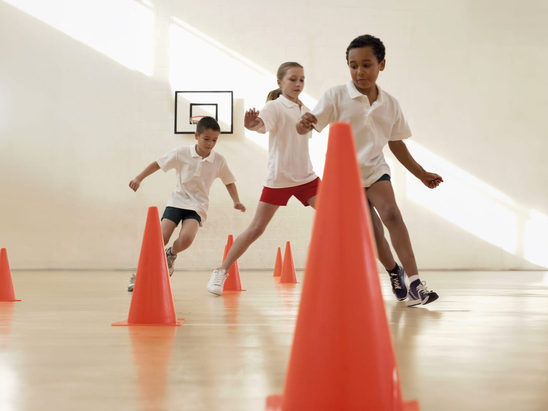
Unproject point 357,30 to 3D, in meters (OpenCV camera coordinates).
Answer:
(1.05, -2.20, 7.05)

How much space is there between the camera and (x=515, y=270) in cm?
696

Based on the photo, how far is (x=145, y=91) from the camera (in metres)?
6.93

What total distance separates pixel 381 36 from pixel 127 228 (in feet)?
13.0

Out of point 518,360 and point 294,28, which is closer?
point 518,360

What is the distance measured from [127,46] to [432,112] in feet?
12.9

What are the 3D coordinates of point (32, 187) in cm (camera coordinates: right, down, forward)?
(-299, -22, 685)

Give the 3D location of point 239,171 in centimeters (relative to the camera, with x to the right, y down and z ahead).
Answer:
(-43, -43, 691)

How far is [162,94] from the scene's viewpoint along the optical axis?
693 cm

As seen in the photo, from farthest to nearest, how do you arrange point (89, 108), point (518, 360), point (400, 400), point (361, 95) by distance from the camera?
point (89, 108)
point (361, 95)
point (518, 360)
point (400, 400)

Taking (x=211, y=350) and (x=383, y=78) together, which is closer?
(x=211, y=350)

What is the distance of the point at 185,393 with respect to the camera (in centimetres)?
105

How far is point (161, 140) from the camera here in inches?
272

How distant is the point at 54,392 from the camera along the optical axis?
107 centimetres

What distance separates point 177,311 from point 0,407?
58.5 inches

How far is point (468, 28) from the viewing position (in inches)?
280

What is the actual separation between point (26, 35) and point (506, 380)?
7188 millimetres

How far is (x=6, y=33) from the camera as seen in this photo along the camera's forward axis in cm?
687

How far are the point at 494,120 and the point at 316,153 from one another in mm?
2296

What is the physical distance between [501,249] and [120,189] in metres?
4.77

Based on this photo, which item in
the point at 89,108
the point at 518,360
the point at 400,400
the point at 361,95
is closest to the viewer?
the point at 400,400

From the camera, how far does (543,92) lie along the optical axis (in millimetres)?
7140

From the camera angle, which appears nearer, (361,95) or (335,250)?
(335,250)
